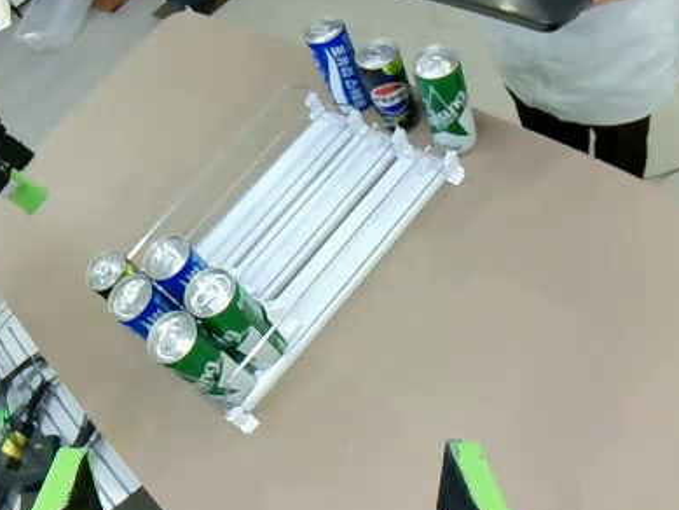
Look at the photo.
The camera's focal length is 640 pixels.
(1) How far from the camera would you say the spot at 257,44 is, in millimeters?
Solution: The camera is 1061 mm from the spot at 257,44.
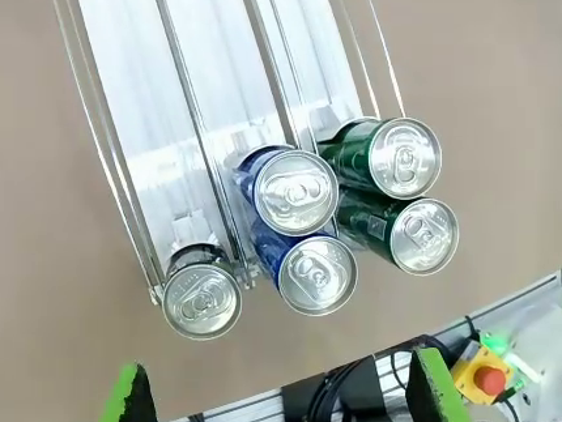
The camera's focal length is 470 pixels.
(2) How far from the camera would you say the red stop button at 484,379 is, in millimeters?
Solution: The camera is 569 mm from the red stop button at 484,379.
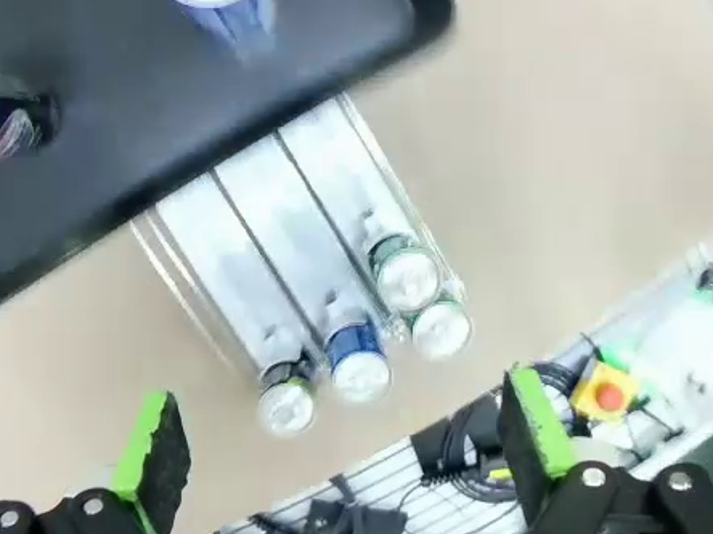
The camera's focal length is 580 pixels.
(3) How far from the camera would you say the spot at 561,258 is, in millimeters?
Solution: The camera is 622 mm from the spot at 561,258.
